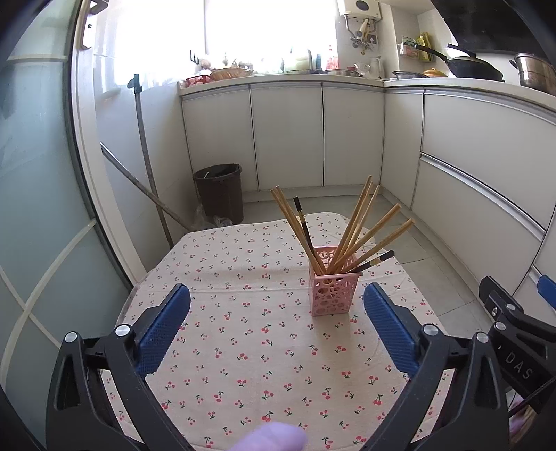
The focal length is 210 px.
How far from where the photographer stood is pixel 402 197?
3.482 feet

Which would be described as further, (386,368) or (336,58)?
(336,58)

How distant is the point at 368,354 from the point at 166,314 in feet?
1.02

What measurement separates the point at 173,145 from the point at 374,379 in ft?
3.83

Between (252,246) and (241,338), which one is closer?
(241,338)

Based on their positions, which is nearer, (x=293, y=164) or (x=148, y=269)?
(x=148, y=269)

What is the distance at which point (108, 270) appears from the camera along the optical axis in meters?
0.37

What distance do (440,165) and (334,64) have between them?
1250 millimetres

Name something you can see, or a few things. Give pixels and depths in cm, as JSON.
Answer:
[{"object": "mop handle", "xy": [144, 149], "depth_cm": 55.6}, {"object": "cherry-print cloth", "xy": [243, 333], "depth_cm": 32.4}, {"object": "dark waste bin", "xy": [218, 193], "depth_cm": 99.9}, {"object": "pink perforated holder", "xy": [333, 293], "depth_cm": 31.2}]

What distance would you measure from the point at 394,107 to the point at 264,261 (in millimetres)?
1124

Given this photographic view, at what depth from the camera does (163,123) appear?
82.4 centimetres

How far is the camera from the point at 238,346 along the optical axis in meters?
0.30

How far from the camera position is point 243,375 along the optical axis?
256mm

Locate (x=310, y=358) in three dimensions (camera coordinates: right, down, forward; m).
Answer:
(0.049, 0.199, 0.276)

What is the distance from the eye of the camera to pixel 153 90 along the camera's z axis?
684mm

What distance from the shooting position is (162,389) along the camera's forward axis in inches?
8.65

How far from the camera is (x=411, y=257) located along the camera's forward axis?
812mm

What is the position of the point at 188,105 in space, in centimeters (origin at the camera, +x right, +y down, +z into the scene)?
(-50.8, -68.8, 99.9)
